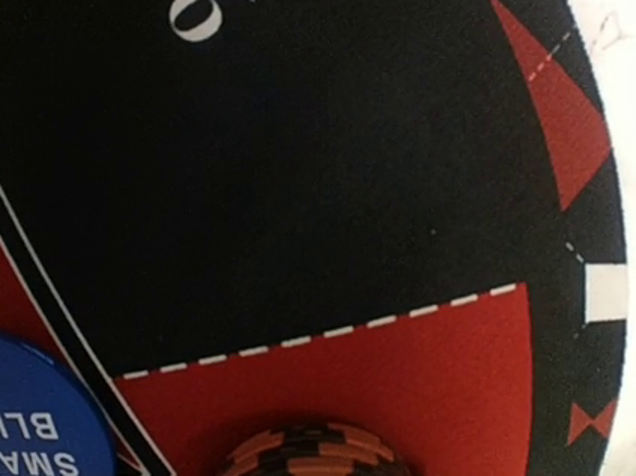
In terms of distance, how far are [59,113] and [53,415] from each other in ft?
0.184

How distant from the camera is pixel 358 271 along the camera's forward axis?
85 millimetres

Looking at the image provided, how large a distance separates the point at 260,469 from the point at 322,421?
1.7cm

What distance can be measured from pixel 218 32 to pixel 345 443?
72 millimetres

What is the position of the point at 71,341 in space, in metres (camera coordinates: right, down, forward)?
(-0.046, 0.019, 0.085)

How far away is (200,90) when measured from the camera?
3.06 inches

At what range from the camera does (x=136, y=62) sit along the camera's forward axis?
0.076m

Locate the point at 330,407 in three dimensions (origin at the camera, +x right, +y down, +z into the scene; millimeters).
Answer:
(2, 31, 90)

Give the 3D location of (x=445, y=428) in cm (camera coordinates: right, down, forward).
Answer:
(2.5, 3.7, 9.3)

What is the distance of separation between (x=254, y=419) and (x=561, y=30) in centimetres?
9.0

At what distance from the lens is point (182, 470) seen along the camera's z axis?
92 millimetres

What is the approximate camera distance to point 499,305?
88 mm

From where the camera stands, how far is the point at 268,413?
90 millimetres

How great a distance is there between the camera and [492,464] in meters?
0.095

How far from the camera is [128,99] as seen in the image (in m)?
0.077

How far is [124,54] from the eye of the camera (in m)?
0.076

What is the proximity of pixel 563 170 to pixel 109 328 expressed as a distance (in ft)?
0.283
